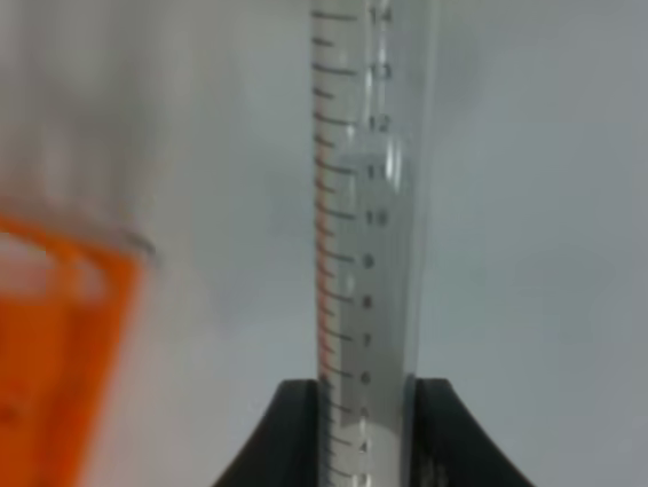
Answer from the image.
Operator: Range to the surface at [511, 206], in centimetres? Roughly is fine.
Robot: Looks like 27 centimetres.
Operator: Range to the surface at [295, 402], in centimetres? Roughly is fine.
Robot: Looks like 11 centimetres.
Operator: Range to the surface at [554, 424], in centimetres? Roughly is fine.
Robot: Looks like 26 centimetres.
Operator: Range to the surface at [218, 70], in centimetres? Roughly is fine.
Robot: Looks like 29 centimetres.
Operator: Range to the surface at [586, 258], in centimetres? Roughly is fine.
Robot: Looks like 27 centimetres.
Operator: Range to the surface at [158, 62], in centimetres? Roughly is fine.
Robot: Looks like 29 centimetres.
